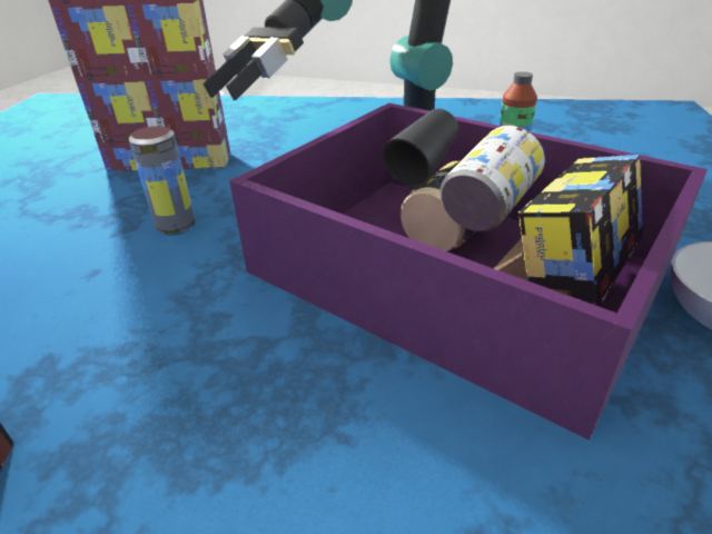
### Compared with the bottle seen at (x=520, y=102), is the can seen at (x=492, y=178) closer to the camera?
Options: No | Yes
Yes

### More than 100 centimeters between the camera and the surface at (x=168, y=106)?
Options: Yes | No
No

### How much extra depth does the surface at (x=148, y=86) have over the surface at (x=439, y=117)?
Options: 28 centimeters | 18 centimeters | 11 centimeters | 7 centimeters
18 centimeters

